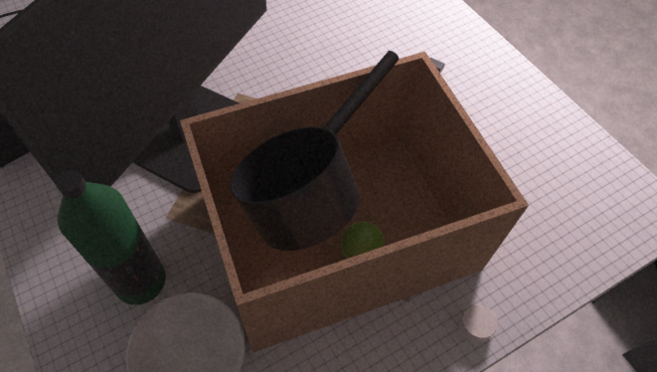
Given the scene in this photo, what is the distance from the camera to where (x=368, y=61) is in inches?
45.38

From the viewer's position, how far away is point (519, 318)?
34.14 inches

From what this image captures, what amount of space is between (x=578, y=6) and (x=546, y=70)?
46.1 centimetres

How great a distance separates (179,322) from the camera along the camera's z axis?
82.8cm

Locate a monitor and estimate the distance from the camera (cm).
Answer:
(121, 59), 73.6 cm

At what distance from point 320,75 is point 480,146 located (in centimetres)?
46.3

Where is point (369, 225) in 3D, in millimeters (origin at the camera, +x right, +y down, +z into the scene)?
(65, 63, 866)

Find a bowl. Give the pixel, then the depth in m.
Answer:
(185, 353), 0.812 m

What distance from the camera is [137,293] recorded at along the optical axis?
81.7 cm

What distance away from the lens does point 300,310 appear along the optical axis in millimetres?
736

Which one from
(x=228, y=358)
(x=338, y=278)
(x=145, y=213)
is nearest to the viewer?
(x=338, y=278)

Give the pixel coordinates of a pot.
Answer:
(297, 168)

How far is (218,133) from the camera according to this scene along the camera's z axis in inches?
32.16

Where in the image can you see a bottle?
(109, 239)

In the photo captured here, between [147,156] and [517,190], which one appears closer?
[517,190]

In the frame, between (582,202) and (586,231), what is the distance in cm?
5.8

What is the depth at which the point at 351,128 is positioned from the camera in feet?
3.097

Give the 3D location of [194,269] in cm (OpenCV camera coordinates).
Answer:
(-22.7, 14.0, 89.0)

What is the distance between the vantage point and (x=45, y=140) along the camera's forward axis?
66.9 cm

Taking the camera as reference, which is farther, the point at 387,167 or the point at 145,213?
the point at 387,167

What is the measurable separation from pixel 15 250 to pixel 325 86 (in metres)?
0.605
